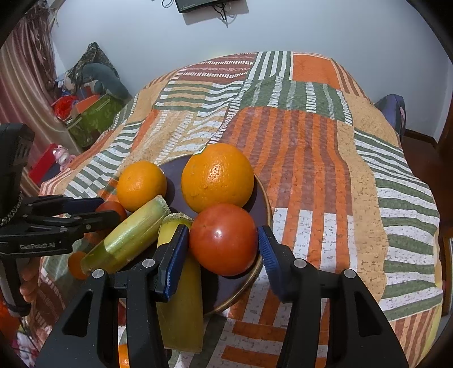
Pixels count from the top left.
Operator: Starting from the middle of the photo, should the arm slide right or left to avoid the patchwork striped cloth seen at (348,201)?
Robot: Left
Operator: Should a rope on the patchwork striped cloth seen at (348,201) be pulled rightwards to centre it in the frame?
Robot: No
